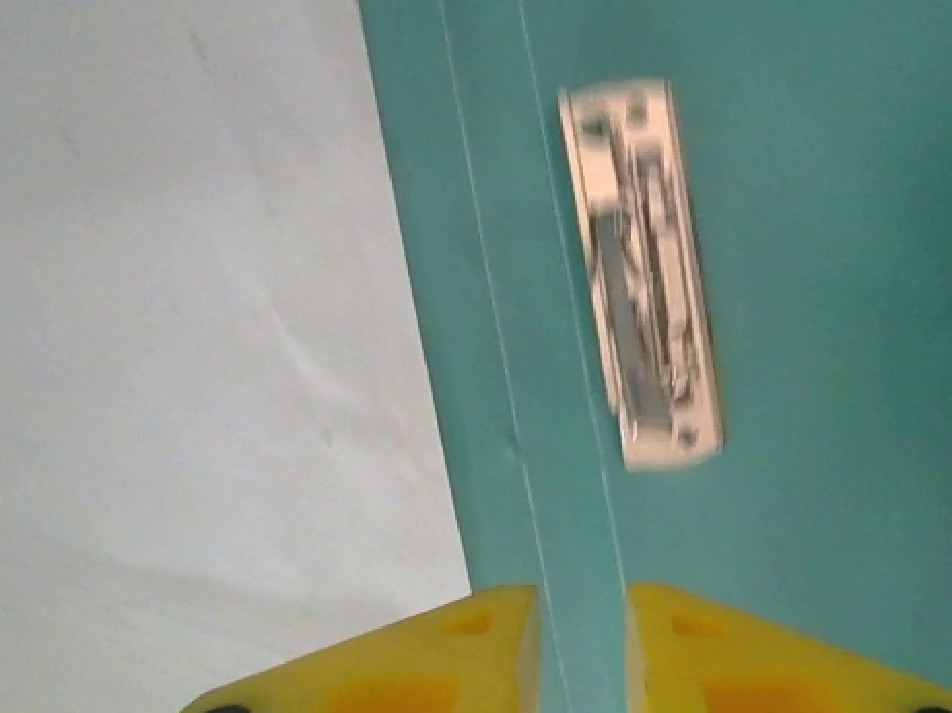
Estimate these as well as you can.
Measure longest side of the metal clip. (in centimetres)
10.2
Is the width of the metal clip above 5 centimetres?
No
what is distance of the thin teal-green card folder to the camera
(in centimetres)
22.8
